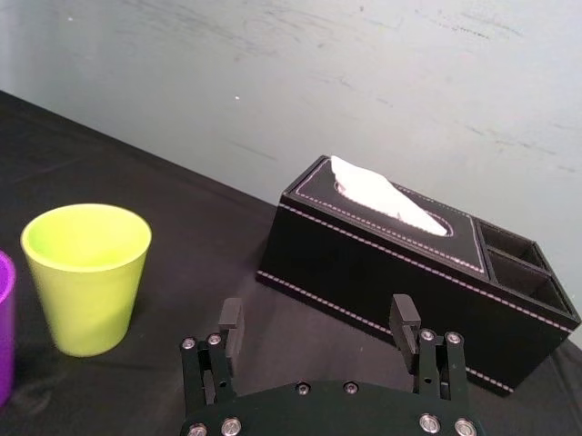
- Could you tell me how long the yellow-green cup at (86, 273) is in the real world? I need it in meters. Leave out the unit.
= 0.093
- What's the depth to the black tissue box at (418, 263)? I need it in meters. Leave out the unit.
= 0.273
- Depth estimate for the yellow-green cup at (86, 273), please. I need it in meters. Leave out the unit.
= 0.178
